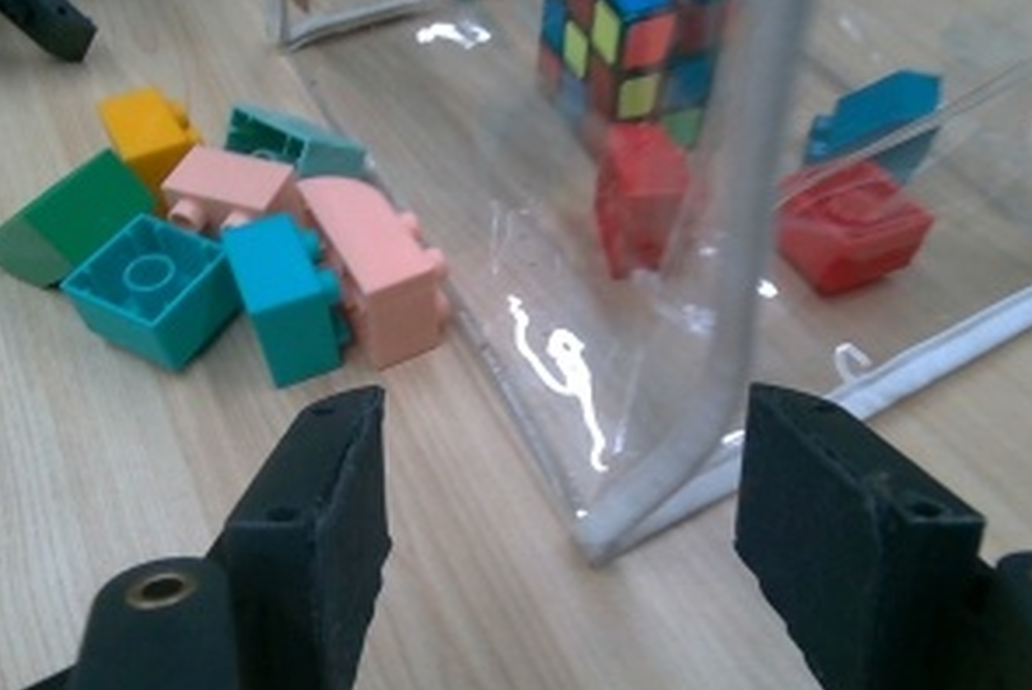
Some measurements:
- The red block at pixel (851,222) is fixed in place; which horizontal direction should the blue block at pixel (152,292) be shifted to reach it?
- right
- Can you tell me if the red block at pixel (851,222) is too wide for a gripper that opens to 5.1 cm?
- no
- Does the blue block at pixel (152,292) measure more than 1.7 cm in width?
- yes
